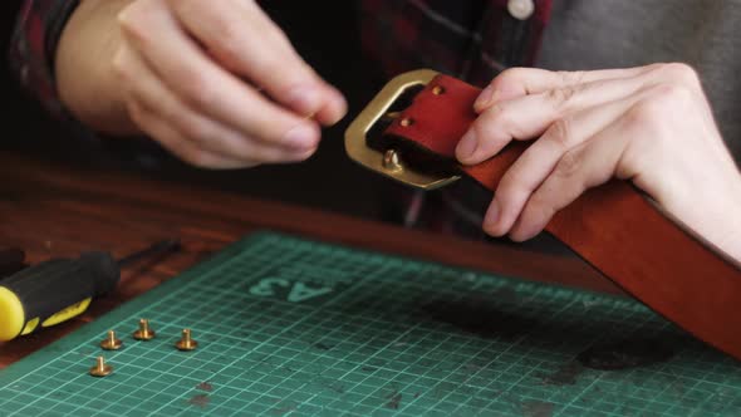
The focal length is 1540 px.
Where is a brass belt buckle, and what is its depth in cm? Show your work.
Pixel: (391, 155)
Endpoints: (383, 87), (396, 180)
Apparent size = √((396 - 383)² + (180 - 87)²) = 94 px
Real size ≈ 4.6 cm
Depth = focal length · real size / apparent size = 1540 · 4.6 / 94 = 75.4 cm
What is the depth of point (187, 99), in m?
0.739
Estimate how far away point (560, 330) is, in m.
0.788
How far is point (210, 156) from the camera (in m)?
0.773
